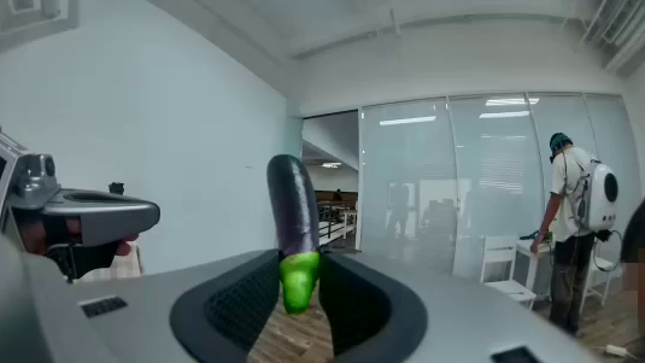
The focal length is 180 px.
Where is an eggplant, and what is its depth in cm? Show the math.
Location: (293, 199)
Edges: (278, 235), (317, 230)
Apparent size = sqrt((317 - 278)^2 + (235 - 230)^2) = 39 px
True size ≈ 2.7 cm
Depth = focal length * true size / apparent size = 180 * 2.7 / 39 = 12.5 cm
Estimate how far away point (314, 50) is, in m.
2.771
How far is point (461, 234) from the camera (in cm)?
153.8
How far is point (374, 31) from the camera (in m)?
2.271
